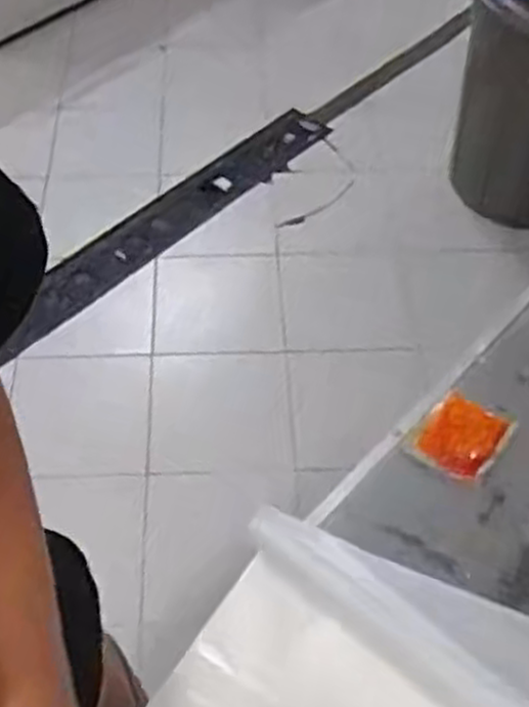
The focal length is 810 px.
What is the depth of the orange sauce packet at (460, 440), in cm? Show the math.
Endpoints: (423, 417), (494, 462)
Real size ≈ 7.7 cm
Size in the image = √((494 − 423)² + (462 − 417)²) = 84 px
Depth = focal length × real size / size in the image = 810 × 7.7 / 84 = 74.2 cm
